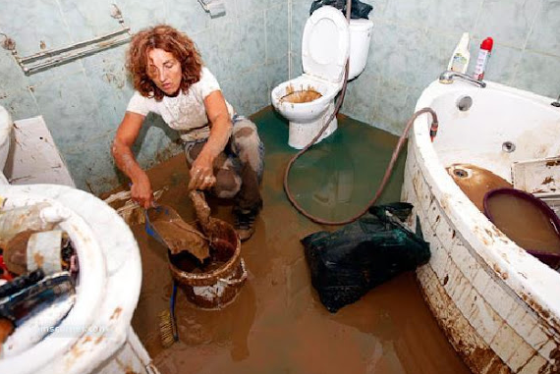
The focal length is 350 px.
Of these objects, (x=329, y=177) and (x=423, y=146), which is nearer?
(x=423, y=146)

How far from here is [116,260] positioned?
0.75 meters

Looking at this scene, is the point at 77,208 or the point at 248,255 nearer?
the point at 77,208

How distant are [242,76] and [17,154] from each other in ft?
4.88

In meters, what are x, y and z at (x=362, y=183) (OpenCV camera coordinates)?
(0.51, -0.03, 2.14)

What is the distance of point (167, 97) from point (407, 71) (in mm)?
1520

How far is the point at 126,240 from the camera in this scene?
0.80m

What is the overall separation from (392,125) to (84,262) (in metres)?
2.23

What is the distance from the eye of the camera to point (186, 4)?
6.38ft

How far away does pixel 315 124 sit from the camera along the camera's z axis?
232 cm

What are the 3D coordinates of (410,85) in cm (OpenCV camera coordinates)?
(85, -66, 226)

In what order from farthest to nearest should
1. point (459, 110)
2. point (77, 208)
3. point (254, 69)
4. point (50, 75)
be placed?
point (254, 69)
point (459, 110)
point (50, 75)
point (77, 208)

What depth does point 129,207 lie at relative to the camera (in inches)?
76.2

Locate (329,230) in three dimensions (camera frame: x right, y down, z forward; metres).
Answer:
(0.26, 0.23, 1.85)

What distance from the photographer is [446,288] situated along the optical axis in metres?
1.31

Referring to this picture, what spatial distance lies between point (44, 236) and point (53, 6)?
4.21ft

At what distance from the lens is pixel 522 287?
94 centimetres

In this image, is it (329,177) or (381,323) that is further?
(329,177)

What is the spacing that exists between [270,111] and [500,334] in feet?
7.22

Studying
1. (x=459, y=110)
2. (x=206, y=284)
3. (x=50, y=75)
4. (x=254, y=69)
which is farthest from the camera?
(x=254, y=69)

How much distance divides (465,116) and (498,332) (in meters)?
1.24

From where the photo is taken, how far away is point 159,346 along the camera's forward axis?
1399mm

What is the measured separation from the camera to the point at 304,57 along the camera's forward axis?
2343 mm
